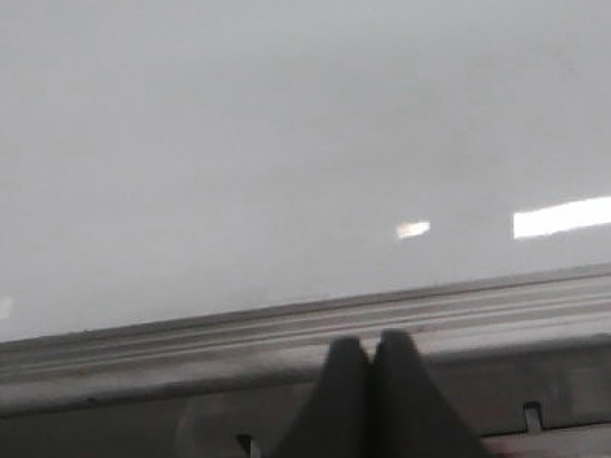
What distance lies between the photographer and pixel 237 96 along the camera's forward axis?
20.6cm

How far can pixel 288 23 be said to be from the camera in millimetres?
203

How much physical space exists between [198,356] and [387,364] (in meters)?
0.11

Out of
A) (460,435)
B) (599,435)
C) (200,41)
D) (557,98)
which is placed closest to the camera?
(460,435)

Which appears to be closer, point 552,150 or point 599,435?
point 552,150

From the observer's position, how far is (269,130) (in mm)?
204

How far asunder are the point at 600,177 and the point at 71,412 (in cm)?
15.4

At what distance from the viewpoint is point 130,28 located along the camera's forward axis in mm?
211

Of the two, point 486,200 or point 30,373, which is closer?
point 486,200

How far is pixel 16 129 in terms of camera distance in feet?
0.72

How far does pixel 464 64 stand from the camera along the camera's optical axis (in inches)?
7.57

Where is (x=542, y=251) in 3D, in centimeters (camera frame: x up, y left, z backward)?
(-0.6, -6.0, -18.8)

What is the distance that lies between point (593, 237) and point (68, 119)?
144 mm

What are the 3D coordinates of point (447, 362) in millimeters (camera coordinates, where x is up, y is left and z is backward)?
(-34, -36, -193)

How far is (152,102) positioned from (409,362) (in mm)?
132

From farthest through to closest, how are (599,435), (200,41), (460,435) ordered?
(599,435) → (200,41) → (460,435)

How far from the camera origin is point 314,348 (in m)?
0.20

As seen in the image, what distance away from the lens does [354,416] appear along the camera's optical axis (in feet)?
0.29

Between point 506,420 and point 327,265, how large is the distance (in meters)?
0.15

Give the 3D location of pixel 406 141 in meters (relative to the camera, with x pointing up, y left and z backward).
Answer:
(0.023, -0.026, -0.196)

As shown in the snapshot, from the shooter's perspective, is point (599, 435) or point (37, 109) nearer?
point (37, 109)

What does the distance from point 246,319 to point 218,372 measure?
0.050 ft

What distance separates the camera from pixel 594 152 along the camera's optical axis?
18.5 cm
